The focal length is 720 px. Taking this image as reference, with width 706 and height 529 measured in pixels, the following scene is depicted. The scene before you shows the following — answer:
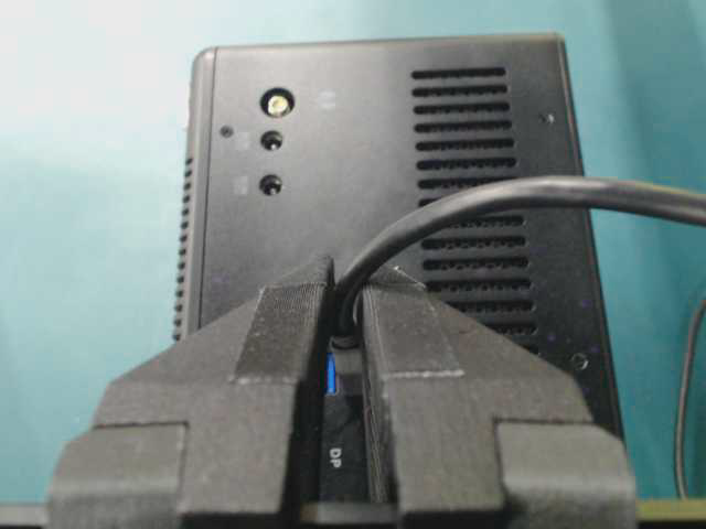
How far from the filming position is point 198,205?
203 millimetres

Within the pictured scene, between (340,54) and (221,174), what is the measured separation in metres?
0.052

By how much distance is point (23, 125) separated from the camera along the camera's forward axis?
1.386 ft

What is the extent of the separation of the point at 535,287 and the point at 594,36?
290 millimetres

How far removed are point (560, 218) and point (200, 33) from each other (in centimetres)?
29.8

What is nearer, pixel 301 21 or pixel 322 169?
pixel 322 169

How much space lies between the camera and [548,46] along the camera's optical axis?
21.7 cm

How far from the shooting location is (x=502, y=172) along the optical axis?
20.5 centimetres

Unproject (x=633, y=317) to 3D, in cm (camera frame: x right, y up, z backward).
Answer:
(15.1, -2.3, -38.1)

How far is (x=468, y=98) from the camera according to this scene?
211 millimetres

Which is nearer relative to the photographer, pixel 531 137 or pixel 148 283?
pixel 531 137

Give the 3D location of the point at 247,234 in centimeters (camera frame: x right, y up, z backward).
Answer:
(-2.8, 1.2, -20.0)

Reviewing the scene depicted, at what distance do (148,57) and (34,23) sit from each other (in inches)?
3.18

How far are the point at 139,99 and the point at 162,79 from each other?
0.70 inches

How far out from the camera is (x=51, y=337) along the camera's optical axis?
38.2 centimetres

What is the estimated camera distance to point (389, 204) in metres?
0.202

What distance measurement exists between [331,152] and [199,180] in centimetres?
3.9

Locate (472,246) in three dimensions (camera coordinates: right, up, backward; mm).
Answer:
(34, 8, -198)

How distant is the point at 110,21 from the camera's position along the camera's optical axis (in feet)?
1.425

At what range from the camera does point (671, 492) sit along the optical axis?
0.353 metres
